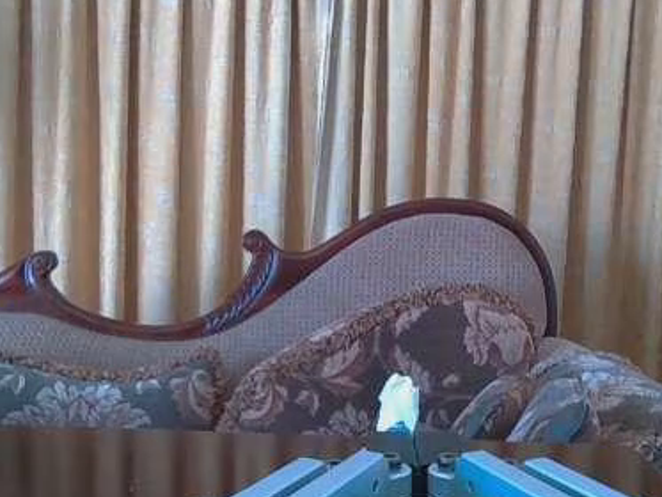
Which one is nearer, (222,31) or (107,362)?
(107,362)

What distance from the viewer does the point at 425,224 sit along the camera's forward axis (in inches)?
72.46

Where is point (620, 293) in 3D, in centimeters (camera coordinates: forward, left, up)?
(243.4, -104.6, -16.3)

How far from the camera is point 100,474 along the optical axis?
0.56 meters

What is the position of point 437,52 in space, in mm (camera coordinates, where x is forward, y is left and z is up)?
(2411, -372, 676)

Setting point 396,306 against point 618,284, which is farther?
point 618,284

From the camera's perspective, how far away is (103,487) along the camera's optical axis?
536 millimetres

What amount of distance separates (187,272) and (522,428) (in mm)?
1558

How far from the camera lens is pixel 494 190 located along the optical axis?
2.42 m

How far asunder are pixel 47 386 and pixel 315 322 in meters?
0.65

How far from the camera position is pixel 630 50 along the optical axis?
7.899ft

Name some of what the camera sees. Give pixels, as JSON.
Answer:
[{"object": "small white scrap", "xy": [398, 405]}]

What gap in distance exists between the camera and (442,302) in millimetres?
1597

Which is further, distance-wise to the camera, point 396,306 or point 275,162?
point 275,162

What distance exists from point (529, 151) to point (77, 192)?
1.56 meters

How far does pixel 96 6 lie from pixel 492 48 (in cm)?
134.3

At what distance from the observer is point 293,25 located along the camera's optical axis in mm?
2365

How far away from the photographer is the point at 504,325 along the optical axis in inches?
62.37
